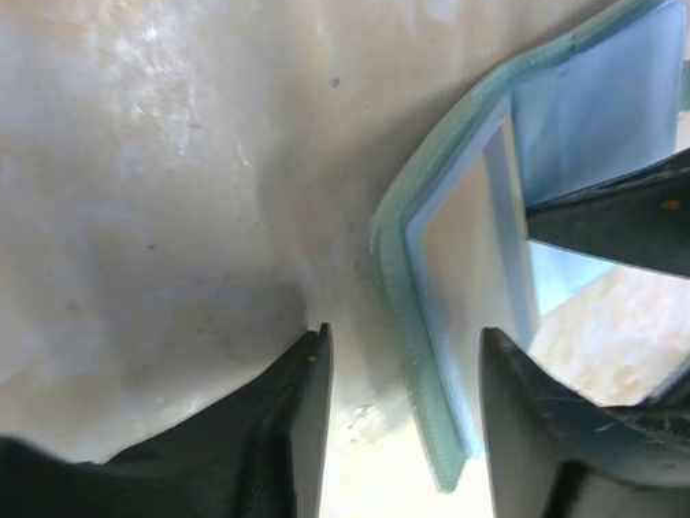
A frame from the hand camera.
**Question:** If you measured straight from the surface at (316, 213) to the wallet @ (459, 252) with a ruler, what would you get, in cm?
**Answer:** My estimate is 3.8 cm.

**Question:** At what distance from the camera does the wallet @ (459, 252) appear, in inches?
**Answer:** Roughly 5.9 in from the viewpoint.

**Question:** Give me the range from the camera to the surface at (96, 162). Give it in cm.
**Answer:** I'd say 10.5 cm.

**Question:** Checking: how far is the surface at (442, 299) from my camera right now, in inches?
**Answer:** I'd say 5.8 in.

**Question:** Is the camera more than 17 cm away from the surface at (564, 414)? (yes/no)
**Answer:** no

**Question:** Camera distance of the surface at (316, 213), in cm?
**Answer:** Around 14.0 cm.

